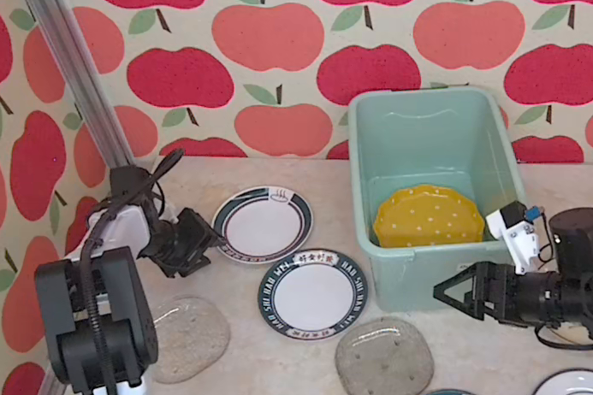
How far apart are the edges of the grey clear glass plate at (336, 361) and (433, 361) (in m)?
0.149
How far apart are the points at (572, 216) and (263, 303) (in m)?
0.549
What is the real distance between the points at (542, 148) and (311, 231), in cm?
48.8
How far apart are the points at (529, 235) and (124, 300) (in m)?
0.459
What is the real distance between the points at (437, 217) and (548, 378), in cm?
35.3
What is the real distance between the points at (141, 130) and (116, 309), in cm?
66.9
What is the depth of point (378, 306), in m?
1.035
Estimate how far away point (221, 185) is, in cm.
120.5
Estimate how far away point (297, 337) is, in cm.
98.2
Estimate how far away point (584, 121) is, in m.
1.204
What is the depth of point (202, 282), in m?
1.074
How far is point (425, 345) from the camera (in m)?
0.969
